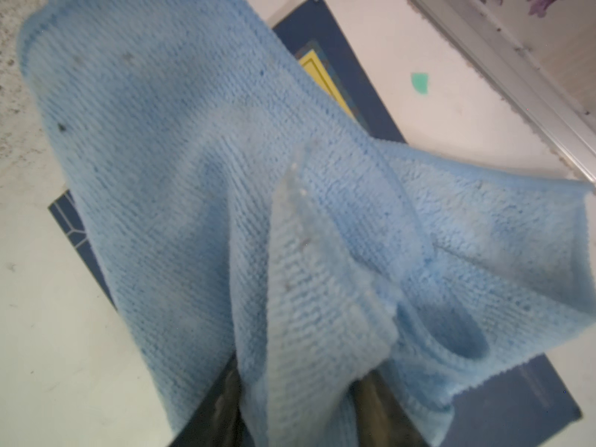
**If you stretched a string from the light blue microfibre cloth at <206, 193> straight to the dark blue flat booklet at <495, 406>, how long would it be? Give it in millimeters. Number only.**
135

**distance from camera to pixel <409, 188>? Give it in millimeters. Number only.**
95

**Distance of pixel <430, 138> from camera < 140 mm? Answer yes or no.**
yes

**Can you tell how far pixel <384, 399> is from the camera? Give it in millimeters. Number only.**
71

